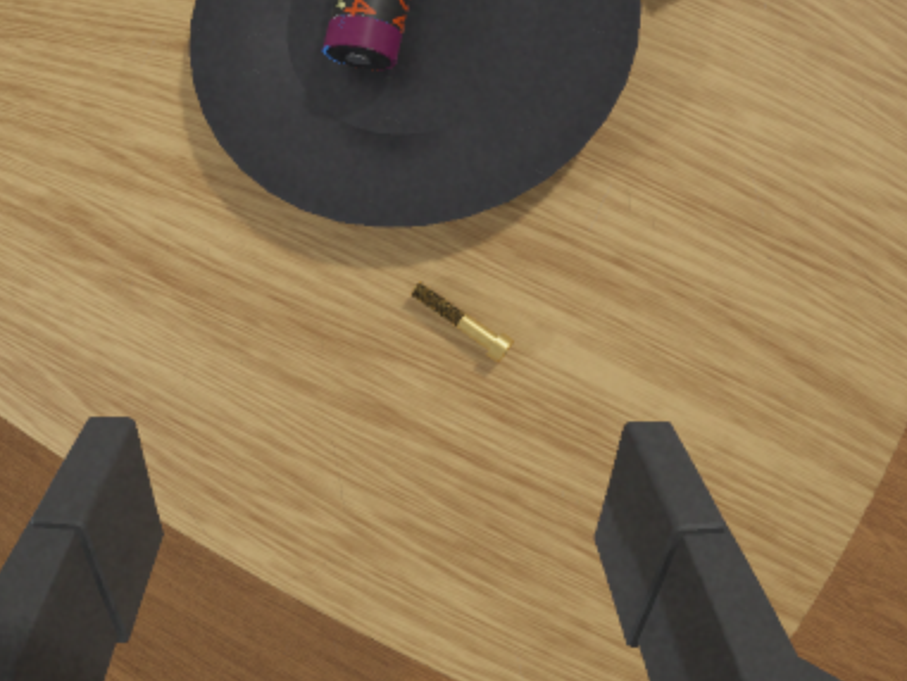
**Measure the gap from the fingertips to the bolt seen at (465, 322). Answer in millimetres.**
~187 millimetres

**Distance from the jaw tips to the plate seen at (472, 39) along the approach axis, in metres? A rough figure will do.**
~0.24 metres

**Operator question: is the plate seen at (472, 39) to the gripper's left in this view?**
No

